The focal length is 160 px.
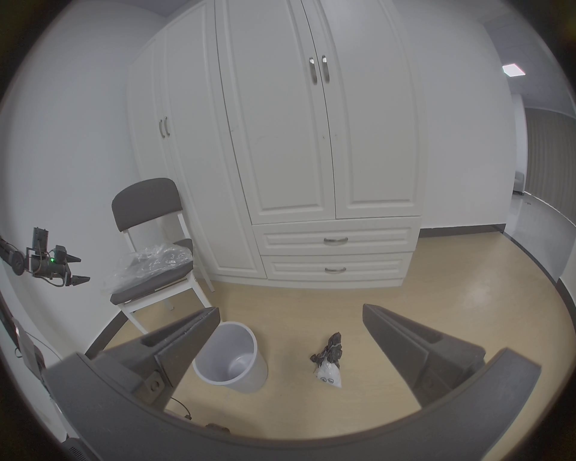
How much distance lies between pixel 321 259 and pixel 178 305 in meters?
0.995

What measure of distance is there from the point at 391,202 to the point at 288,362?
794 mm

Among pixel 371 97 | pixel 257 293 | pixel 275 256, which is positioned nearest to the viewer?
pixel 371 97

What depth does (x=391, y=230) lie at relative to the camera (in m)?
0.615

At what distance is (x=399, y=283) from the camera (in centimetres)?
74.9

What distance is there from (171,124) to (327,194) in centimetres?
85.9

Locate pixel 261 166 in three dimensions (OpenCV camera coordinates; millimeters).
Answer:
(-110, -270, 617)

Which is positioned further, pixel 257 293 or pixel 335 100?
pixel 257 293

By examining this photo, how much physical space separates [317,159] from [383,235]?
17.21 inches

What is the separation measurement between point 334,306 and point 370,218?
0.485m

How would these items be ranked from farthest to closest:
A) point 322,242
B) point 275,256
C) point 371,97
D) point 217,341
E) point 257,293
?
point 257,293 > point 275,256 > point 322,242 > point 217,341 > point 371,97

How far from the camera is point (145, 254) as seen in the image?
54.2 centimetres

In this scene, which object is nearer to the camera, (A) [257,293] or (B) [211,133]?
(B) [211,133]

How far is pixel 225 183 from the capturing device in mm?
684

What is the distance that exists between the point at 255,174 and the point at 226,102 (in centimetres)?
34.3

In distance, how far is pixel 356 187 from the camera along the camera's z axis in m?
0.577

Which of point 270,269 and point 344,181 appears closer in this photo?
point 344,181

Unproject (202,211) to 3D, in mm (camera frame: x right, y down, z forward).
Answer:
(-473, -108, 789)

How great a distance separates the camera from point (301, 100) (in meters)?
0.467

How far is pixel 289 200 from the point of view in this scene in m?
0.664

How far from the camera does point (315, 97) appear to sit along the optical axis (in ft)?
1.487

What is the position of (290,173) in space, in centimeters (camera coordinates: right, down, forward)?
(1.2, -23.2, 60.9)

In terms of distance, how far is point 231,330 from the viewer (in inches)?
19.69
